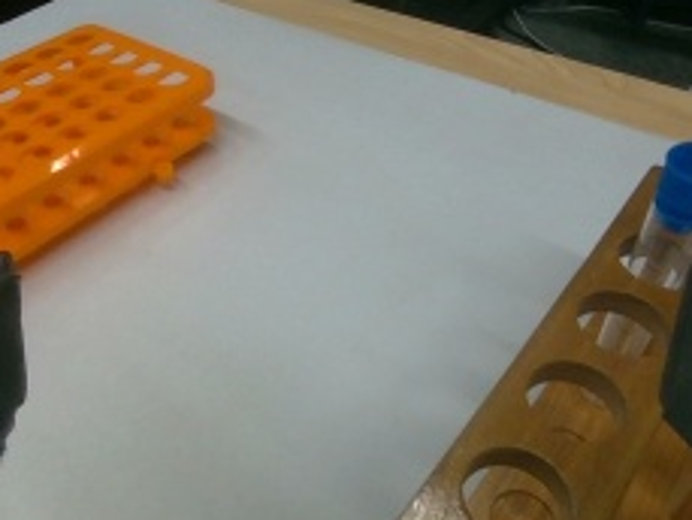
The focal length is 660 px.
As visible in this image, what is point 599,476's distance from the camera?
0.151m

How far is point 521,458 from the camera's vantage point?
15.6 centimetres

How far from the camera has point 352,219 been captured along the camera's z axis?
34.1 cm

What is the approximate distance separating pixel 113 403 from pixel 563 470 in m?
0.179

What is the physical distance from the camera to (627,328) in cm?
19.1

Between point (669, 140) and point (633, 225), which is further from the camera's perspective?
point (669, 140)

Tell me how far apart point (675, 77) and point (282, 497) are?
1.720 metres

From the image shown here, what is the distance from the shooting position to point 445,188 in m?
0.358

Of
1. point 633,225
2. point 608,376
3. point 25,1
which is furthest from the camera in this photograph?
point 25,1

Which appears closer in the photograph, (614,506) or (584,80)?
(614,506)

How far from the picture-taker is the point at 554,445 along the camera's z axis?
155 mm

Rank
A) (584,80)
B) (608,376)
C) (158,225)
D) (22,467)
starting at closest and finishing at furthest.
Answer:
(608,376)
(22,467)
(158,225)
(584,80)

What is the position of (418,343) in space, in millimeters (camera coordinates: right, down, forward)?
(30, 35, 284)

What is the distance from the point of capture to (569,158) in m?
0.376

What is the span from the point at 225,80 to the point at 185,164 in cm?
9.9

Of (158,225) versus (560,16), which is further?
(560,16)

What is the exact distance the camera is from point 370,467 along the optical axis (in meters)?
0.243

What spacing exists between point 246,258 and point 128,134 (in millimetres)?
88

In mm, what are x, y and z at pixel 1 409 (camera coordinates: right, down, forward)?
(-42, 18, 76)

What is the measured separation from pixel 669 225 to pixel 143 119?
24.9 cm

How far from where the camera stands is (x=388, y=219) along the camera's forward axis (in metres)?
0.341

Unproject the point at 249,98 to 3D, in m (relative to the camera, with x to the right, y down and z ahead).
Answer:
(-0.064, -0.107, 0.427)

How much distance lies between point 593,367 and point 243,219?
21.1 centimetres
